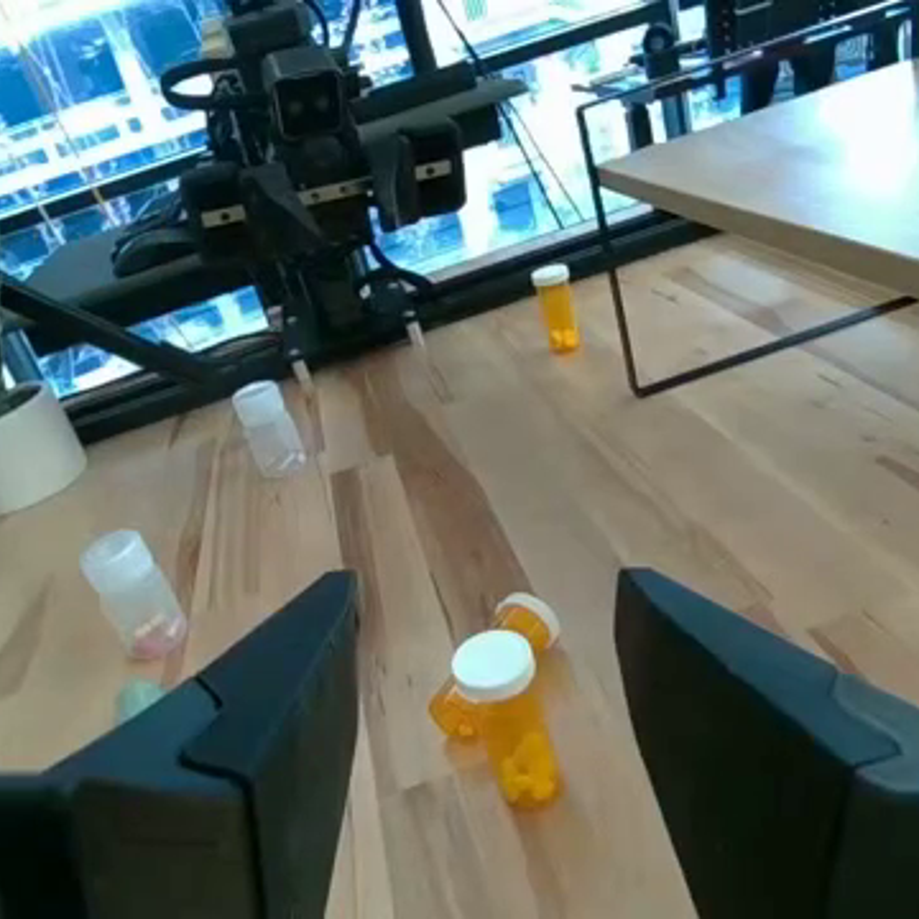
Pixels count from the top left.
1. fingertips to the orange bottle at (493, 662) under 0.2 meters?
yes
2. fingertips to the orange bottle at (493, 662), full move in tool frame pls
right 0.012 meters, down 0.098 meters, forward 0.131 meters
